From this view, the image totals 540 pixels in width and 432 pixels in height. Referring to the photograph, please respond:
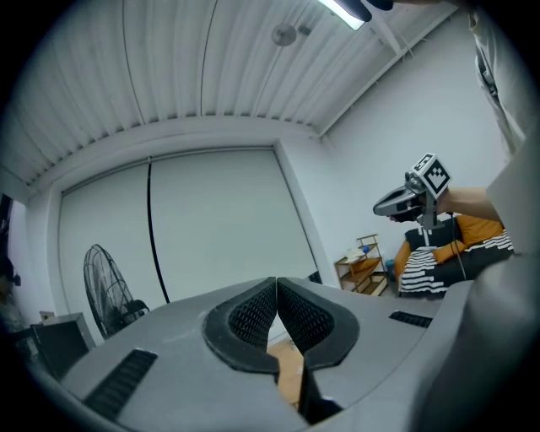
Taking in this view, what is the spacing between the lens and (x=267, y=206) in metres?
1.575

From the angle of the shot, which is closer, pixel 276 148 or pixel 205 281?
pixel 205 281

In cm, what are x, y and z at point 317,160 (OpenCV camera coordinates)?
(72.6, -91.0, 194.1)

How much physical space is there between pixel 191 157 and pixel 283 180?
4.190 feet

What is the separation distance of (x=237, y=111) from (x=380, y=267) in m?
3.123

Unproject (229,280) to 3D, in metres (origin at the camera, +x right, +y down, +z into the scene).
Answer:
(-0.448, 0.653, 1.172)

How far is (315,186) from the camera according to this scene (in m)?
1.730

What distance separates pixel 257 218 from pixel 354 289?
1.658m

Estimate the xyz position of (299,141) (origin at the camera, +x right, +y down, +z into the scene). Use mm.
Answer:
(438, -1239, 1916)

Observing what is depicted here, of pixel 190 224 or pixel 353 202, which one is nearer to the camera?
pixel 190 224

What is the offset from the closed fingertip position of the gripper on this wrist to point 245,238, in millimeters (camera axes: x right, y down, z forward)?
(-307, 191, 1253)

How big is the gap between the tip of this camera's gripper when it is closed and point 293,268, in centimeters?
150.5

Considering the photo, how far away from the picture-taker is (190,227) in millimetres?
1164

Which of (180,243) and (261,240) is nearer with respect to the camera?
(180,243)

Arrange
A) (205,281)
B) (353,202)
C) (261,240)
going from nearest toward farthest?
(205,281) → (261,240) → (353,202)

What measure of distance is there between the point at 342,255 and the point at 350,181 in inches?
49.18

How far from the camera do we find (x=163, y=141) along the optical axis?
3.456 ft

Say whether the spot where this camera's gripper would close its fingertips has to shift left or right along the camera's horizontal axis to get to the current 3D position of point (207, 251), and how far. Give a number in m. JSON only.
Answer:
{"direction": "left", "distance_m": 0.662}

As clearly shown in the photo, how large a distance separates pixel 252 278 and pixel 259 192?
1004mm

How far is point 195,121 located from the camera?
47.25 inches

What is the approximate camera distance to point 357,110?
4.878 ft

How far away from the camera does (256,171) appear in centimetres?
165.8

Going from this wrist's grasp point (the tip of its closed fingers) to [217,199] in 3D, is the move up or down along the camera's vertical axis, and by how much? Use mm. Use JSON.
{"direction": "up", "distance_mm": 238}

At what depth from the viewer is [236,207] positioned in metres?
1.417

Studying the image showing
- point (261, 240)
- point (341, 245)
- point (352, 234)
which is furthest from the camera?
point (352, 234)

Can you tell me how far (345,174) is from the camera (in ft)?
6.587

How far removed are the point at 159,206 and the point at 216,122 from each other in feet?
3.926
